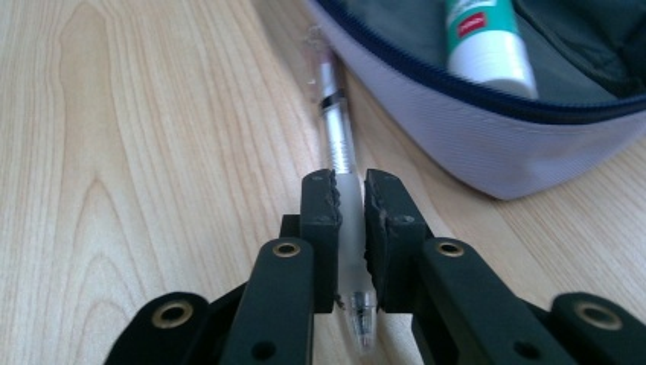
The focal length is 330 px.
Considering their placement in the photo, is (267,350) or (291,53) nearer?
(267,350)

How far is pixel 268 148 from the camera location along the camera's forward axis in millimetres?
131

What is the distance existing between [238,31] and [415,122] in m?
0.11

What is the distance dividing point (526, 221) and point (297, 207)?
7.9cm

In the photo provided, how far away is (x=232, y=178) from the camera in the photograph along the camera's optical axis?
0.404 ft

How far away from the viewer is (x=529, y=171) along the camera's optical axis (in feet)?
0.34

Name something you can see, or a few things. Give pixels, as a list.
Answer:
- clear plastic pen (340, 155)

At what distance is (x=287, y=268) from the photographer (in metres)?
0.06

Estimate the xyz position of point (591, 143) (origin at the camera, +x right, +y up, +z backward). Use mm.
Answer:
(80, 11, -97)

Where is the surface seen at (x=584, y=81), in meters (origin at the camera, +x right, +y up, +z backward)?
(0.110, 0.042, -0.138)

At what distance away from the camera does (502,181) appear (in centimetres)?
10.8

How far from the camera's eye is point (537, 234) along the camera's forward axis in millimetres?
111

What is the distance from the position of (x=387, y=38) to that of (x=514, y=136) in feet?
0.26

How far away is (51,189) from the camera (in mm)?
121

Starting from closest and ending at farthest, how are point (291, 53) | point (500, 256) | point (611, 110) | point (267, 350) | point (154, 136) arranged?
point (267, 350), point (611, 110), point (500, 256), point (154, 136), point (291, 53)

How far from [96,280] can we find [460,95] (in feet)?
0.40

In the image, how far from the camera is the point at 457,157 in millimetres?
108
